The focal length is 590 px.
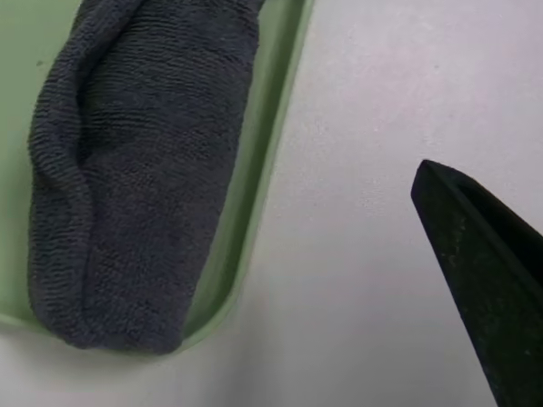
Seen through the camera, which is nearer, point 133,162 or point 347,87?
point 133,162

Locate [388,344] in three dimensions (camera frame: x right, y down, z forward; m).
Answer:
(0.038, 0.047, 0.209)

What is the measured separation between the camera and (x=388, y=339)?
0.687ft

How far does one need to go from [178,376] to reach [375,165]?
9.8 centimetres

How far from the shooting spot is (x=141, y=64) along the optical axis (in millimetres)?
157

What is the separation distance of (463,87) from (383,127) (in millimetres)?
31

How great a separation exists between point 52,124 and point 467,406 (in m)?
0.163

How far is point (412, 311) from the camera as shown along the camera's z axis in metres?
0.211

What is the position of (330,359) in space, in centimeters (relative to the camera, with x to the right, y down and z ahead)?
(1.9, 5.2, 20.6)

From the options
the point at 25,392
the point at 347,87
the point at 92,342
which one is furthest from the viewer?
the point at 347,87

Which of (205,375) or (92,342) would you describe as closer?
(92,342)

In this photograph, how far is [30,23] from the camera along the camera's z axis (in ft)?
0.642

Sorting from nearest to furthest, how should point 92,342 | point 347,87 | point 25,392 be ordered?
1. point 92,342
2. point 25,392
3. point 347,87

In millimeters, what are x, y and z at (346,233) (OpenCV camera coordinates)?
(24, 10, 210)

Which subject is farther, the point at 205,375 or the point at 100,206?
the point at 205,375

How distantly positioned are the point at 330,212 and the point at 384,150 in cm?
2.8

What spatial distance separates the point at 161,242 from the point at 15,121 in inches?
3.24

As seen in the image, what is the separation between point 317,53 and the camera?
213 millimetres

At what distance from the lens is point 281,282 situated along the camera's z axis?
205 millimetres

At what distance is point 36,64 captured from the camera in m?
0.195

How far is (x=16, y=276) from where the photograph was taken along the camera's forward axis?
189mm

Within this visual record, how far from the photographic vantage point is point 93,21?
14.9cm

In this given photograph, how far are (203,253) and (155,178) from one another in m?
0.026
